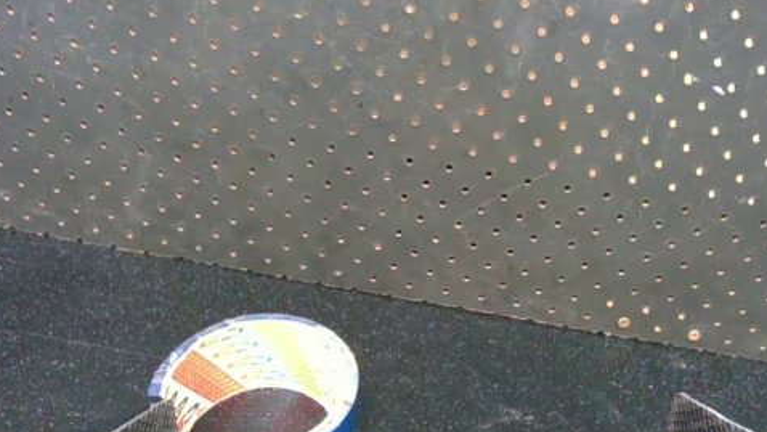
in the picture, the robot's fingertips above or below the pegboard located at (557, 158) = Below
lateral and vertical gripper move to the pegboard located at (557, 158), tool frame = Right by 7.8 centimeters and down by 3.4 centimeters
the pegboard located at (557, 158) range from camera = 32.4 centimeters
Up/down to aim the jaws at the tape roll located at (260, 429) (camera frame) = Down
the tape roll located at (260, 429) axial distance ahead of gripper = 11.9 centimeters
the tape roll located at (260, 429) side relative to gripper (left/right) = Left
